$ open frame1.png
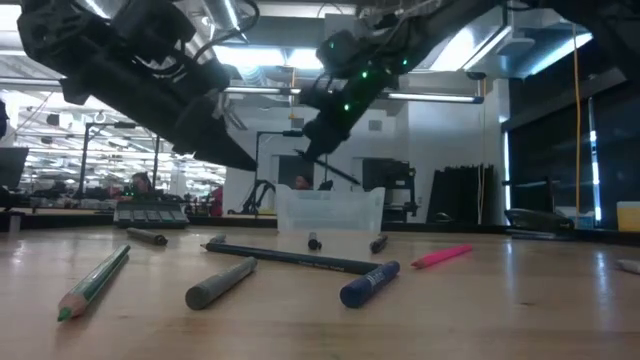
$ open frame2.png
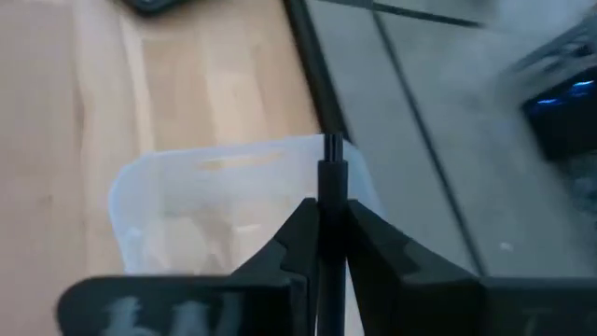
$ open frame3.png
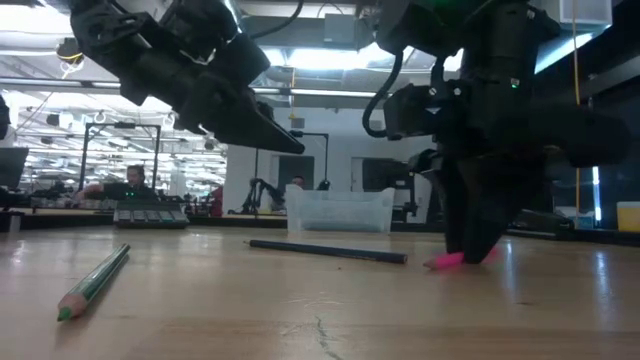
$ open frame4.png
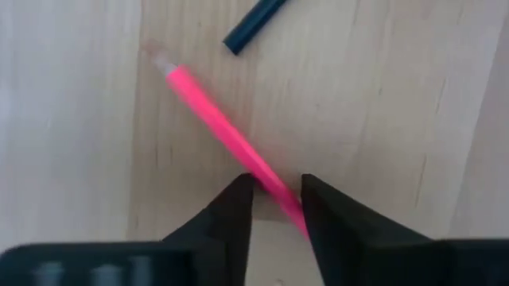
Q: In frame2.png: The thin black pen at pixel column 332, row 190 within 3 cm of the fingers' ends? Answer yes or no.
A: yes
